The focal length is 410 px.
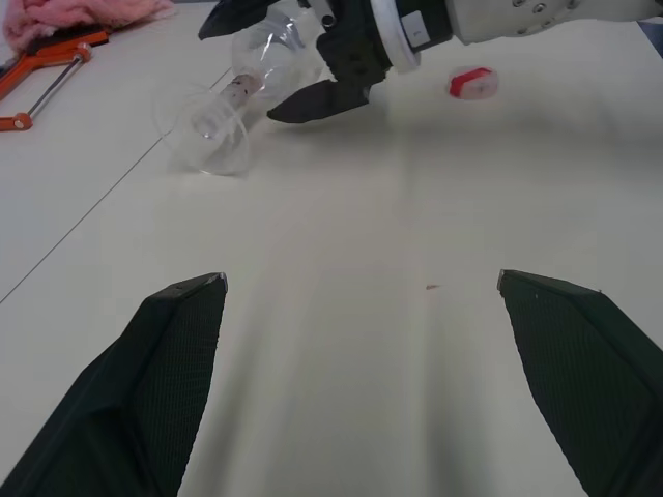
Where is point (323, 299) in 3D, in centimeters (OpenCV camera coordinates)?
(-0.5, 2.2, 19.7)

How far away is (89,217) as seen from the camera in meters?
0.265

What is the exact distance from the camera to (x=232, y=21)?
0.807ft

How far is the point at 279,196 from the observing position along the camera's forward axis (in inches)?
10.18

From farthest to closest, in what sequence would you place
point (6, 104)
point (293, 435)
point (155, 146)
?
point (6, 104)
point (155, 146)
point (293, 435)

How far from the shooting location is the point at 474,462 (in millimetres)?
141

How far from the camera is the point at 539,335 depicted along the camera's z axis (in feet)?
0.283

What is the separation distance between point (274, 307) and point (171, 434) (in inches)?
4.98

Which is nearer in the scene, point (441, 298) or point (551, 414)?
point (551, 414)

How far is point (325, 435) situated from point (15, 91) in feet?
1.708

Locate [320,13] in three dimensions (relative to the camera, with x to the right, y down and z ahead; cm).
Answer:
(-0.7, -13.8, 23.1)

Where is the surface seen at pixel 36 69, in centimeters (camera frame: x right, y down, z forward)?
(-36.4, -22.8, 49.5)

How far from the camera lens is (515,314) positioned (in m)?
0.097

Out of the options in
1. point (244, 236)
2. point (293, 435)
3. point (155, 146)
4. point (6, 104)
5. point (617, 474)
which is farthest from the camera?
point (6, 104)

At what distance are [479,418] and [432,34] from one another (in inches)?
7.72

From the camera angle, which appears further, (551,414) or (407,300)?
(407,300)

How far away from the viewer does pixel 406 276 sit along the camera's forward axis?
20.1 centimetres

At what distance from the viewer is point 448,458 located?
14.3 cm

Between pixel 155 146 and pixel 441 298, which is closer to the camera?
pixel 441 298

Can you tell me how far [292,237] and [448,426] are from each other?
126mm

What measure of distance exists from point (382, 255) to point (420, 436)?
0.302ft

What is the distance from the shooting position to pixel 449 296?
190 mm

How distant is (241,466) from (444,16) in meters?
0.235
